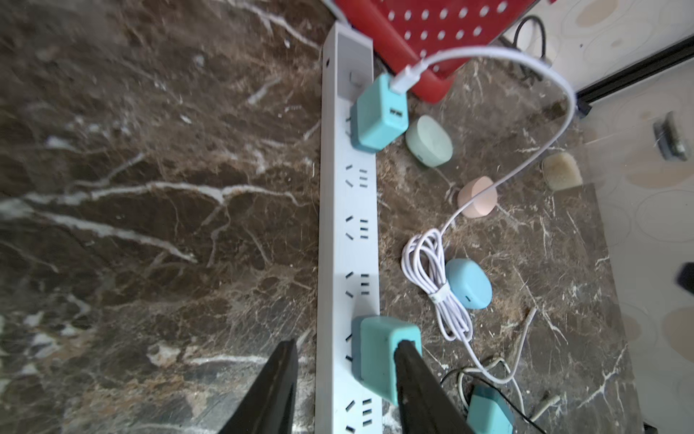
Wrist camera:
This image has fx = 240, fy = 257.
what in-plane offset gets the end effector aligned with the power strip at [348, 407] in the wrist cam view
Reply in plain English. About 0.3 centimetres right and 10.2 centimetres down.
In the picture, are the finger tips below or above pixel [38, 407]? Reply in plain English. The finger tips appear above pixel [38, 407] in the picture.
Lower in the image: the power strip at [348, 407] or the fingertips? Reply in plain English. In the image, the power strip at [348, 407] appears lower than the fingertips.
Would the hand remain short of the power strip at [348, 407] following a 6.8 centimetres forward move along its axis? no
